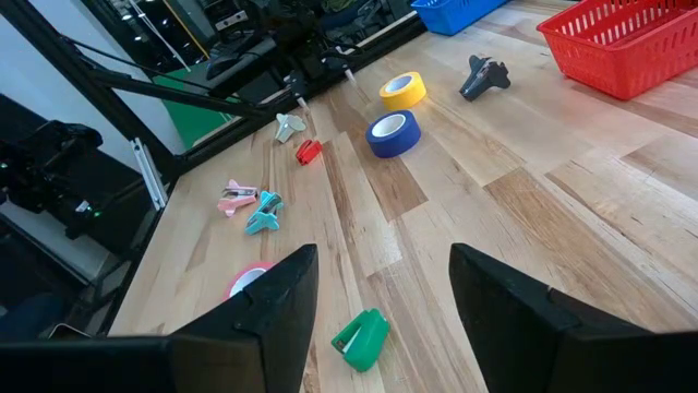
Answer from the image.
How far should the jaws open to grab the yellow roll seen at (404, 91)? A rough figure will do. Don't use digits.
six centimetres
What's the minimum gripper opening that fits around the blue tape roll seen at (394, 132)? A rough figure will do. Don't use digits.
six centimetres
Give me the range from the camera to the blue tape roll seen at (394, 132). A rough figure will do. Don't use digits.
forty centimetres
What distance separates the blue tape roll seen at (394, 132) from the yellow roll seen at (404, 91)? A rough figure will do. Don't use digits.
ten centimetres
